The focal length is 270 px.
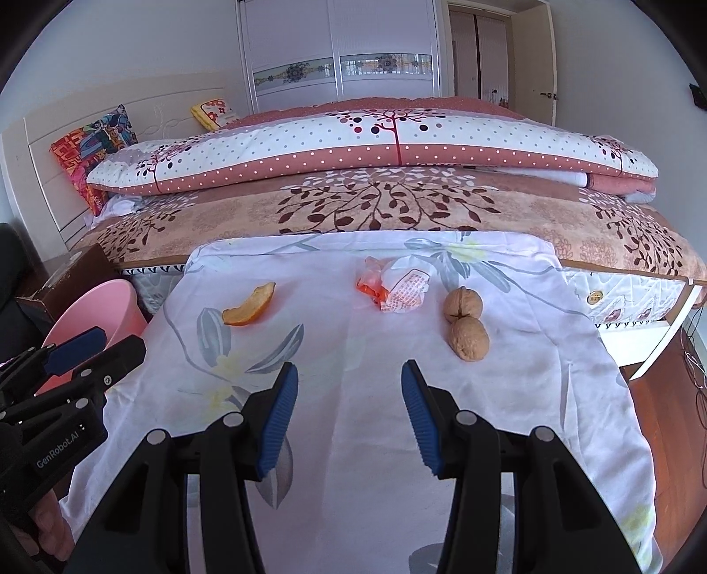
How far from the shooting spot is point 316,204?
0.414 m

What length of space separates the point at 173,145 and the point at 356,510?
3.018 ft

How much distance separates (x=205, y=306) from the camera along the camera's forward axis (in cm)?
27.7

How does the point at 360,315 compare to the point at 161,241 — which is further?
the point at 161,241

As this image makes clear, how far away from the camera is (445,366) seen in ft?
0.650

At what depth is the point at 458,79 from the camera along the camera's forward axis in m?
2.233

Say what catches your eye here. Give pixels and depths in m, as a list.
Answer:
- orange peel (248,306): 0.254 m
- crumpled wrapper (400,292): 0.225 m
- table (354,442): 0.163 m

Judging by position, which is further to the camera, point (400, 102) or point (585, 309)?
point (400, 102)

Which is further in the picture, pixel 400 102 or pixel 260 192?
pixel 400 102

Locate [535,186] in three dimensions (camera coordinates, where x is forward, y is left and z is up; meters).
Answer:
(0.429, -0.379, 0.234)

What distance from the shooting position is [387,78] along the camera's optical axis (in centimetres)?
175.1

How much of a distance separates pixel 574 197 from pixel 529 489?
61.5 centimetres

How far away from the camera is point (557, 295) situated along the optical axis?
237 millimetres

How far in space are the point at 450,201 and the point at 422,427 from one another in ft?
1.274

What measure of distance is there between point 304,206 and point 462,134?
347 mm

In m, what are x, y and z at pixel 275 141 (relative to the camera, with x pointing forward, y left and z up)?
(0.492, 0.162, 0.336)

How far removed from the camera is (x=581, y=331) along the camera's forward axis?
19.3 cm

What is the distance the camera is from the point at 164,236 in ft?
1.419
